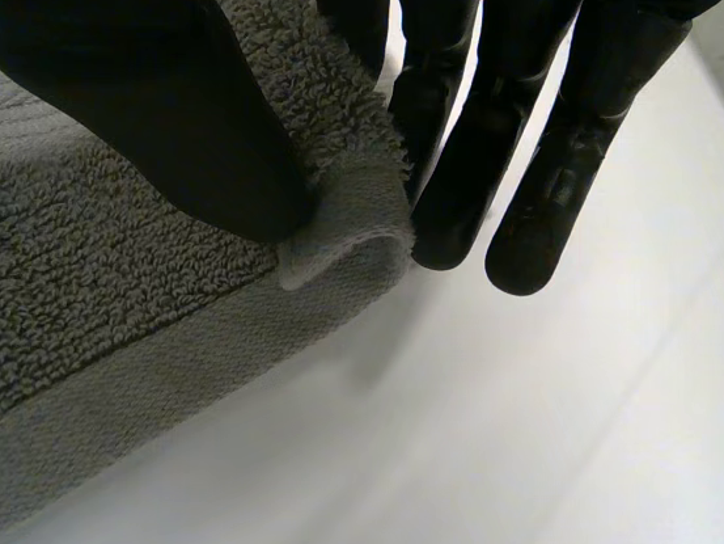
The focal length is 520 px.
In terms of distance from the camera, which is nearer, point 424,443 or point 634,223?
point 424,443

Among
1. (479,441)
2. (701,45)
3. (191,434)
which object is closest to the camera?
(191,434)

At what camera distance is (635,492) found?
0.828 feet

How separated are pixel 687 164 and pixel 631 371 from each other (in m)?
0.228

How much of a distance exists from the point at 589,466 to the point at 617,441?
0.027 metres

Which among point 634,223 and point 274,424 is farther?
point 634,223

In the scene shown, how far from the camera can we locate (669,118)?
1.390 ft

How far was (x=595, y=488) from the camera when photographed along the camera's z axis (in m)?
0.237

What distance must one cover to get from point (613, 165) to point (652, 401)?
15.2 cm

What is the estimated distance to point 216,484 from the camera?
14.8 centimetres

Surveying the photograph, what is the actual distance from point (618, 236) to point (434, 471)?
20.4 centimetres

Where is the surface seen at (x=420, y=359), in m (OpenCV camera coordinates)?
(0.023, 0.034, 0.202)

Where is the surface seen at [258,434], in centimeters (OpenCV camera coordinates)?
(-3.2, 5.0, 15.9)

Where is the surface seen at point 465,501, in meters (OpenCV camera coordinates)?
(0.040, 0.088, 0.195)

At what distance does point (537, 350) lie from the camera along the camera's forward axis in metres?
0.242

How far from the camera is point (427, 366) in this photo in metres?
0.203

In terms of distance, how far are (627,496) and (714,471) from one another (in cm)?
9.6

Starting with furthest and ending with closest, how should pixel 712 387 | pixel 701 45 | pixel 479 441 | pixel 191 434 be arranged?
pixel 701 45
pixel 712 387
pixel 479 441
pixel 191 434

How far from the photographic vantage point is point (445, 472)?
0.194 metres

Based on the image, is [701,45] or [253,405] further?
[701,45]

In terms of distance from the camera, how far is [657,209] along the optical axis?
0.359m

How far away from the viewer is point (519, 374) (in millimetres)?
230
